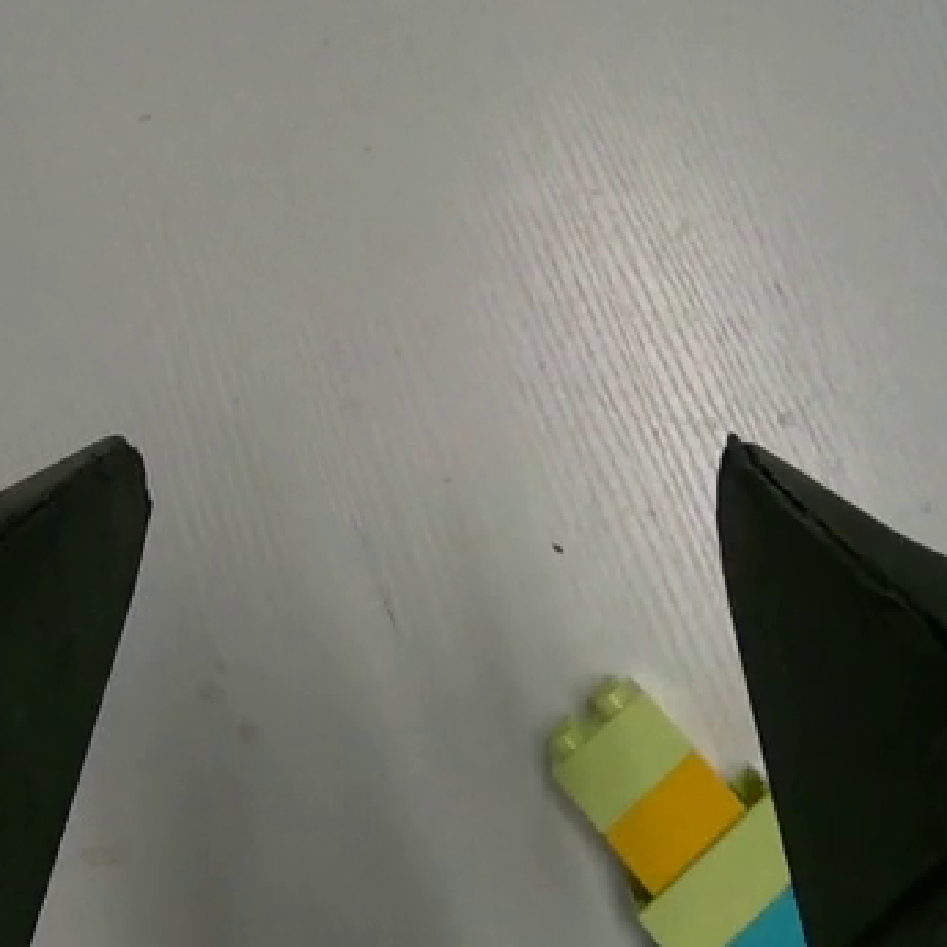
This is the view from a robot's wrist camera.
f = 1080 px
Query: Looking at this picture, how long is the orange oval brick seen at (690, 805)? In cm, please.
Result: about 3.2 centimetres
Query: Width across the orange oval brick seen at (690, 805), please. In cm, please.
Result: about 1.9 centimetres
